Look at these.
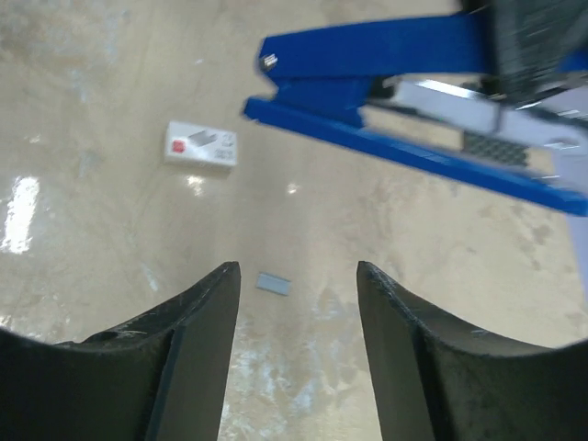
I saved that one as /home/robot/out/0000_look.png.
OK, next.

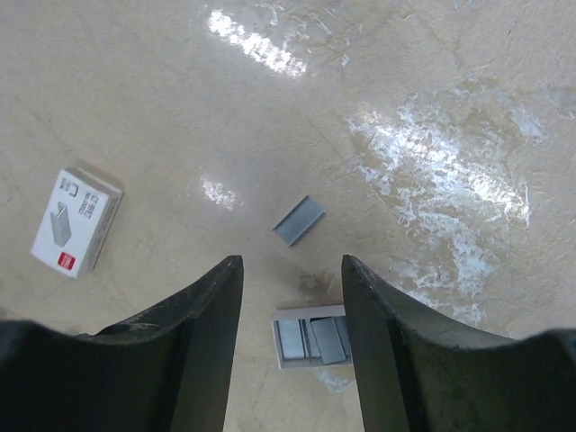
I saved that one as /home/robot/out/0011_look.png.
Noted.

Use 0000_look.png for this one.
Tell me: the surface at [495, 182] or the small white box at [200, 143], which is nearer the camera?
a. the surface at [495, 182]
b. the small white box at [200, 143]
a. the surface at [495, 182]

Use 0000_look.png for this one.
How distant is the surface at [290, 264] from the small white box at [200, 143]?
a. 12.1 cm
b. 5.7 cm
a. 12.1 cm

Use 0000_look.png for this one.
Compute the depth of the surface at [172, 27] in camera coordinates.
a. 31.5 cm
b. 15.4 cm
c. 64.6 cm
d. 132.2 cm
a. 31.5 cm

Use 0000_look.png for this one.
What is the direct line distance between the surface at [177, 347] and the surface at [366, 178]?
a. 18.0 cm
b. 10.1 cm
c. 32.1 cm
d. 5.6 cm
c. 32.1 cm

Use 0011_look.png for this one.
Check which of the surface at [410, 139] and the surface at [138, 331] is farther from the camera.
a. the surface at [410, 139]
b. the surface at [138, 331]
a. the surface at [410, 139]

